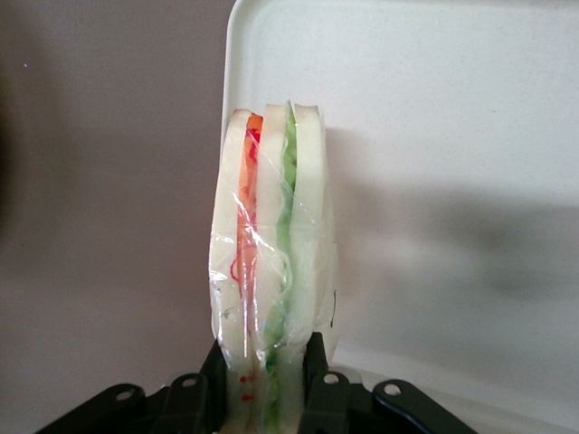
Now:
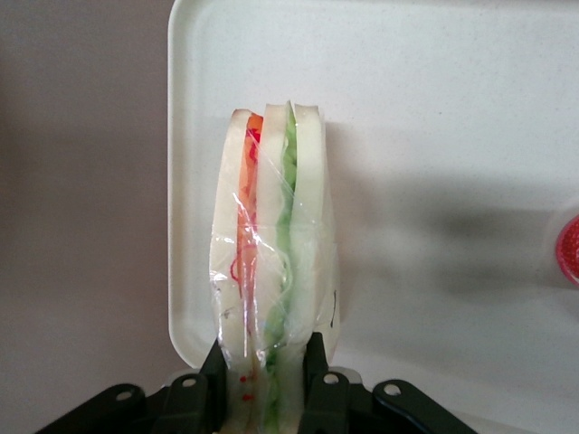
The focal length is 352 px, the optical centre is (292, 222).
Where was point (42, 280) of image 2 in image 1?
[84, 274]
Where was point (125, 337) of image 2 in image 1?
[164, 331]
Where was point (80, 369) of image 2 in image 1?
[117, 362]
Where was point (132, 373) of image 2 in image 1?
[169, 367]
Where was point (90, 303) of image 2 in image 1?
[131, 297]
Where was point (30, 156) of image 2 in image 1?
[78, 152]
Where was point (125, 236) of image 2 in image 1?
[169, 231]
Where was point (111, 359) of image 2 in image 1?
[149, 353]
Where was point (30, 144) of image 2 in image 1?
[79, 140]
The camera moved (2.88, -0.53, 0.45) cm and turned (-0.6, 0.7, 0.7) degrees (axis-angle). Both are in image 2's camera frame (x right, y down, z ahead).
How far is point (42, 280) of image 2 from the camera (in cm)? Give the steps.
Match in image 1: (84, 274)
Lens distortion: small
Without the rotation = (84, 274) rotated by (0.6, -0.7, -0.7) degrees = (79, 273)
Shift in x = 79 - 42 = 37 px
Pixels from centre = 79 - 292 = -213 px
Depth = (focal length * move right - pixels from centre * move ahead) / shift = (352 * 2.88 - (-213) * 0.45) / 37 = (1013.76 - (-95.85)) / 37 = 1109.61 / 37 = 30.0 cm
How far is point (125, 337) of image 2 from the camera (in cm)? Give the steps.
Match in image 1: (164, 331)
Lens distortion: small
Without the rotation = (164, 331) rotated by (0.6, -0.7, -0.7) degrees = (161, 329)
Shift in x = 161 - 125 = 36 px
Pixels from centre = 161 - 292 = -131 px
Depth = (focal length * move right - pixels from centre * move ahead) / shift = (352 * 2.88 - (-131) * 0.45) / 36 = (1013.76 - (-58.95)) / 36 = 1072.71 / 36 = 29.8 cm
